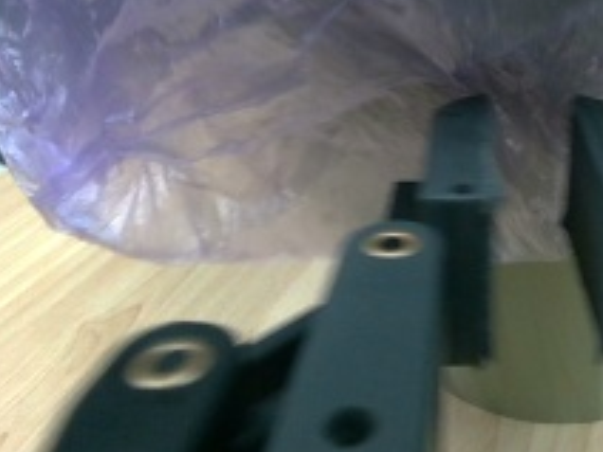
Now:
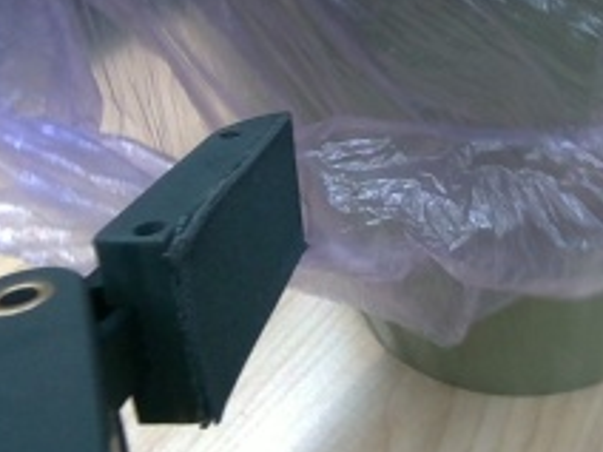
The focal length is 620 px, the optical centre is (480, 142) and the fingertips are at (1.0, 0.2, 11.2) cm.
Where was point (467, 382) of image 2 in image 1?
[510, 411]
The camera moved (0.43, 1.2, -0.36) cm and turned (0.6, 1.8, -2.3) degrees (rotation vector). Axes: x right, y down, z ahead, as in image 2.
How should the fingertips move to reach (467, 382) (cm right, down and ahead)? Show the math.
In image 1: (510, 411)
Lens distortion: small
Without the rotation = (510, 411) rotated by (-0.6, -1.8, 2.3) degrees = (480, 419)
Parallax in y = 419 - 382 = 37 px
Pixels from centre = 419 - 142 = 277 px
Depth = (focal length * move down - pixels from centre * move ahead) / parallax = (620 * 1.2 - 277 * (-0.36)) / 37 = (744 - (-99.72)) / 37 = 843.72 / 37 = 22.8 cm
Right of the camera = (x - centre x) * depth / focal length = (467 - 480) * 22.8 / 620 = -0.5 cm
Down from the camera = (y - centre y) * depth / focal length = (382 - 142) * 22.8 / 620 = 8.8 cm
Offset = (right, down, depth) - fingertips = (-0.5, 8.8, 22.8) - (1.0, 0.2, 11.2) = (-1.5, 8.6, 11.6) cm
If I closed now, would that point be between the fingertips? no
